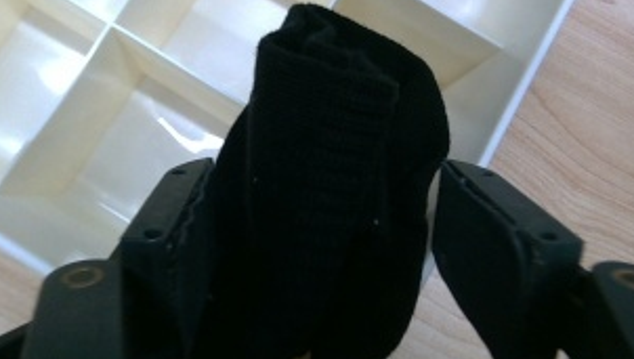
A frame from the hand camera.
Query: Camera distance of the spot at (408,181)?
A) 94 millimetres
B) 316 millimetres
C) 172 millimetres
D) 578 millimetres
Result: A)
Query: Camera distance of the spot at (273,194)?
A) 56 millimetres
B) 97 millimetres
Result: B)
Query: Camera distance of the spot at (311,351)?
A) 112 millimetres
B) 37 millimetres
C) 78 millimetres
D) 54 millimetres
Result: A)
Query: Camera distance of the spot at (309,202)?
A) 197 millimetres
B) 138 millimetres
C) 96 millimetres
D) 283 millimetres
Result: C)
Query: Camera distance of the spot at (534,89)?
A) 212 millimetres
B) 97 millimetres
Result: A)
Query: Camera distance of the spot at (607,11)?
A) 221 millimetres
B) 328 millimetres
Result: A)
